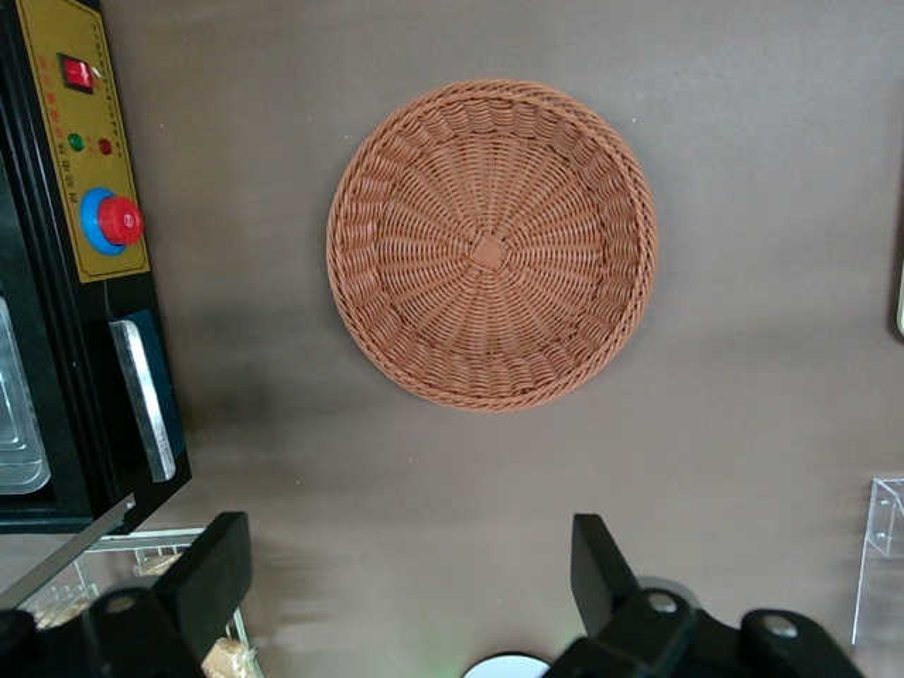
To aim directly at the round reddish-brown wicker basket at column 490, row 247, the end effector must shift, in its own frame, up.
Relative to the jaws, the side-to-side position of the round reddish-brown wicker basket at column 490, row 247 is 48 millimeters to the right.
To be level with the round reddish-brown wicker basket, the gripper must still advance 377 millimeters.
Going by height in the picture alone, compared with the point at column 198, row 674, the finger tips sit higher.
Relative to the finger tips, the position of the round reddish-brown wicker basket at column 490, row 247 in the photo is higher.
